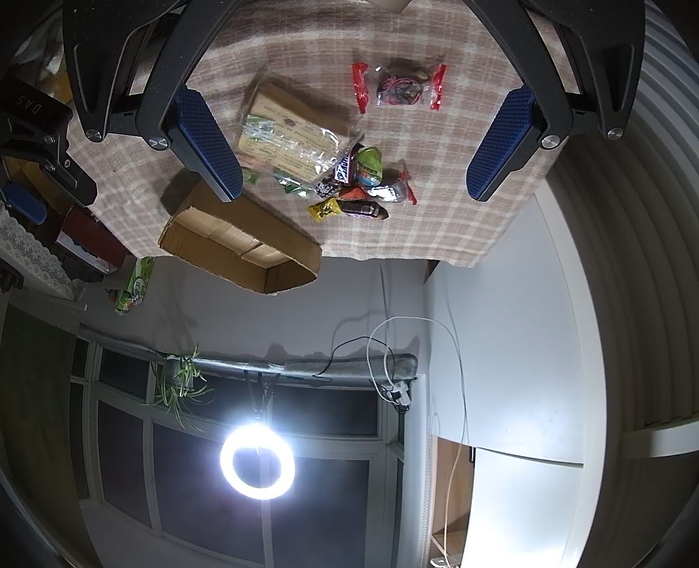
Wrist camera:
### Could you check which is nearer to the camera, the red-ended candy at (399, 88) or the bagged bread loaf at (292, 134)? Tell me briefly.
The red-ended candy, I think.

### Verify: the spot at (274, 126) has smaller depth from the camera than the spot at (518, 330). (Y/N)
Y.

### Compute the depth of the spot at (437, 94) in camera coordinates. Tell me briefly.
Looks like 8.1 inches.

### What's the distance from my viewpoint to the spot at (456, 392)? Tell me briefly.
About 23.3 inches from the camera.

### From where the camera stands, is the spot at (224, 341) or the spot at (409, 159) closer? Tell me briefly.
Looks like the spot at (409, 159).

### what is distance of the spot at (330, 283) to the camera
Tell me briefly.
Somewhere near 36.6 inches.

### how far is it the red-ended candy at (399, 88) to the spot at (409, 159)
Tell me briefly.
approx 4.6 inches

